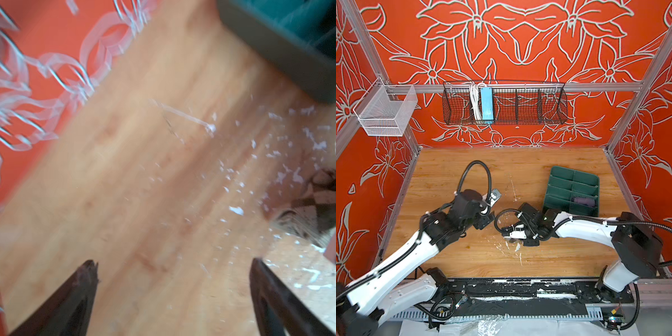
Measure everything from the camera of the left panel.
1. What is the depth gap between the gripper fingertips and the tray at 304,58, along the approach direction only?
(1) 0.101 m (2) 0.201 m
(2) 0.201 m
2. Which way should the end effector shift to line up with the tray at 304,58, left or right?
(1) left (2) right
(2) right
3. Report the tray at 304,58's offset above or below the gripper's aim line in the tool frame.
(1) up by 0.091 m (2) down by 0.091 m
(1) up by 0.091 m
